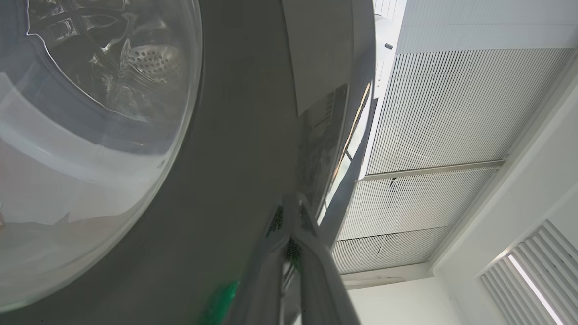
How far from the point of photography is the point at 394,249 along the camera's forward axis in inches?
99.79

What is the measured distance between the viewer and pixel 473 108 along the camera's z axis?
5.032ft

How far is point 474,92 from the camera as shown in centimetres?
146.2

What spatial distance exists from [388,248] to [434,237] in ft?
1.551

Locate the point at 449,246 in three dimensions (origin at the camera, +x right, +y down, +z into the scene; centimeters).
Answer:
(158.9, 83.7, 235.3)

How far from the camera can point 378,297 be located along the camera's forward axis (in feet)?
8.053

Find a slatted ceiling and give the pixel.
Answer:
(443,112)

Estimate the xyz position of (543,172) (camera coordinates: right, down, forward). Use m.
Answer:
(1.747, 0.069, 1.571)

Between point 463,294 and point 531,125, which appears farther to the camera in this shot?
point 463,294

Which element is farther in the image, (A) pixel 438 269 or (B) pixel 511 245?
(A) pixel 438 269

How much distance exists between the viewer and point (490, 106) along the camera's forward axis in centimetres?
152.7

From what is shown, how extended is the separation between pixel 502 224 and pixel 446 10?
170.7 centimetres

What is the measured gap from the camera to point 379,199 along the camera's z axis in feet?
6.753

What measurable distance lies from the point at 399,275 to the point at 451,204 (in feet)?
3.400

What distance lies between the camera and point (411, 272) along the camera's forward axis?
2640 millimetres

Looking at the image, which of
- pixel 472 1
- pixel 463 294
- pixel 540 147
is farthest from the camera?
pixel 463 294

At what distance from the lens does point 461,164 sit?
6.003 feet

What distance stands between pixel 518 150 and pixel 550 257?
2.556ft
